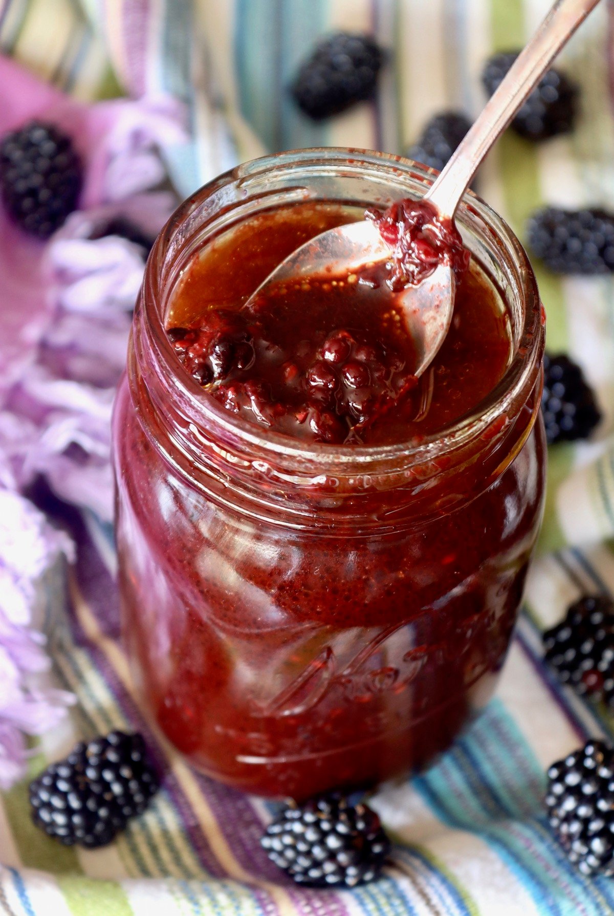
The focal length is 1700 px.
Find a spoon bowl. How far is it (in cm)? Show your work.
Pixel: (359, 257)
Edge pixels: (297, 248), (451, 318)
Span in pixels = √((451 − 297)² + (318 − 248)²) = 169 px
Physical span ≈ 3.1 cm
Distance from the camera = focal length × physical span / span in pixels = 1700 × 3.1 / 169 = 31.2 cm
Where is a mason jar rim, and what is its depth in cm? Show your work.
Pixel: (358, 452)
Edge pixels: (141, 298), (543, 344)
Span in pixels = √((543 − 141)² + (344 − 298)²) = 405 px
Physical span ≈ 6.8 cm
Distance from the camera = focal length × physical span / span in pixels = 1700 × 6.8 / 405 = 28.5 cm
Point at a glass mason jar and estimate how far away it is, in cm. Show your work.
Pixel: (320, 533)
Edge pixels: (306, 794), (338, 153)
Span in pixels = √((338 − 306)² + (794 − 153)²) = 642 px
Physical span ≈ 11.6 cm
Distance from the camera = focal length × physical span / span in pixels = 1700 × 11.6 / 642 = 30.7 cm
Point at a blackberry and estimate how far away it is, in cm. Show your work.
Pixel: (94, 790)
Edge pixels: (38, 826), (147, 755)
Span in pixels = √((147 − 38)² + (826 − 755)²) = 130 px
Physical span ≈ 2.7 cm
Distance from the camera = focal length × physical span / span in pixels = 1700 × 2.7 / 130 = 35.3 cm
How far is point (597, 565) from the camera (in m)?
0.41
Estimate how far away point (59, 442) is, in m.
0.39
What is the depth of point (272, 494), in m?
0.28
